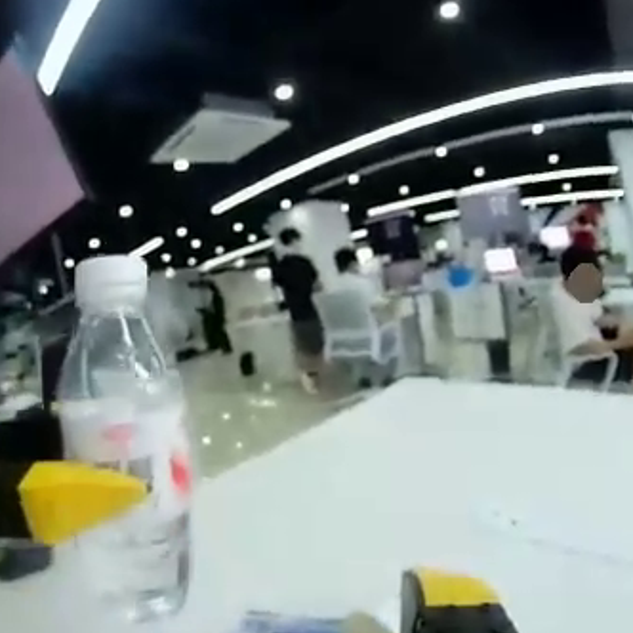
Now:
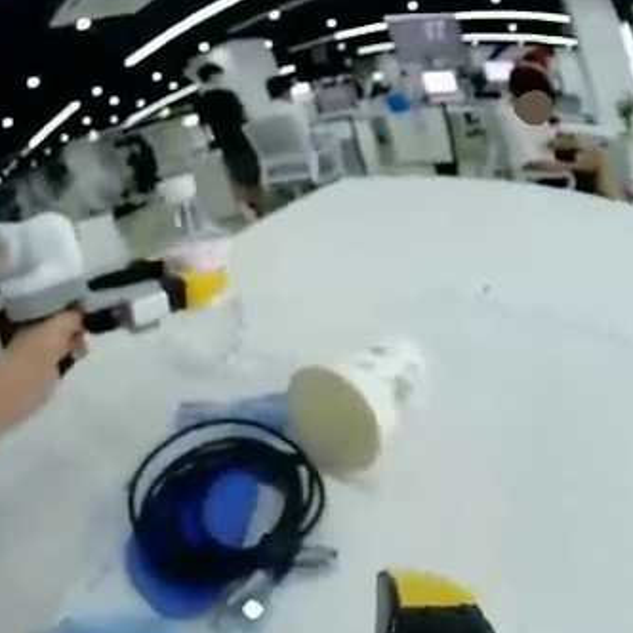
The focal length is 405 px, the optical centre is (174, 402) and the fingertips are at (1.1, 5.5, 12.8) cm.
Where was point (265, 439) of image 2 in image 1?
out of view
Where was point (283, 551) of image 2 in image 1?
out of view
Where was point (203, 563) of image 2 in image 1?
out of view
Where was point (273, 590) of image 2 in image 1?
out of view
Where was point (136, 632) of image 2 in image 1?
out of view
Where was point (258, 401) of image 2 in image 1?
[311, 622]
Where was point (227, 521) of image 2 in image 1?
out of view
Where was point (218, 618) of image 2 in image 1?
out of view
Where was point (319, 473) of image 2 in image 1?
out of view
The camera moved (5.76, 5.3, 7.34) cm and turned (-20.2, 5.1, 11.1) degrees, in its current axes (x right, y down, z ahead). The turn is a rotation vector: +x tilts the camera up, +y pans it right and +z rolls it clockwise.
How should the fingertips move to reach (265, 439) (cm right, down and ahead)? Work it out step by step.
Same point in image 1: out of view, so can't triangulate
Depth by eye ≈ 26.4 cm
Right of the camera ≈ 6.1 cm
Down from the camera ≈ 2.5 cm
Offset = (right, down, depth) - fingertips = (6.1, 2.5, 26.4) - (1.1, 5.5, 12.8) = (5.0, -3.0, 13.6) cm
If I closed now, would that point be between the fingertips? no
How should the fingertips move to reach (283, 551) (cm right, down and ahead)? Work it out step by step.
Same point in image 1: out of view, so can't triangulate
Depth by eye ≈ 18.9 cm
Right of the camera ≈ 5.5 cm
Down from the camera ≈ 7.5 cm
Offset = (right, down, depth) - fingertips = (5.5, 7.5, 18.9) - (1.1, 5.5, 12.8) = (4.4, 2.0, 6.1) cm
If I closed now, would that point be between the fingertips? no
